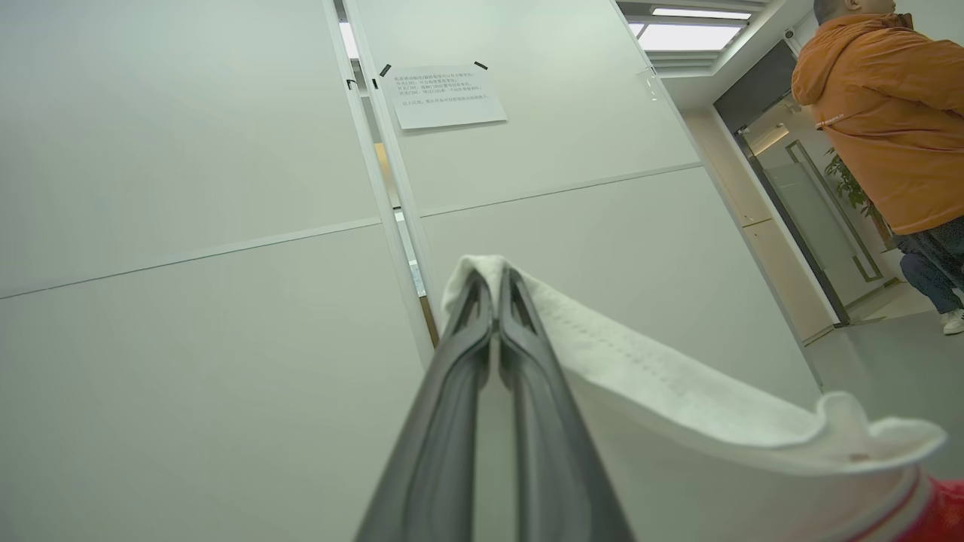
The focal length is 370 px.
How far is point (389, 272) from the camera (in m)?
0.814
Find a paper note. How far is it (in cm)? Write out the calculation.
Pixel: (448, 96)
Endpoints: (385, 100), (495, 89)
Size in pixels = sqrt((495 - 385)**2 + (100 - 89)**2) = 111 px
Actual size ~ 33.4 cm
Distance = focal length * actual size / size in pixels = 370 * 33.4 / 111 = 111.3 cm
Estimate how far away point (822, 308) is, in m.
3.030
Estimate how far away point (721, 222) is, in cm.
119.0
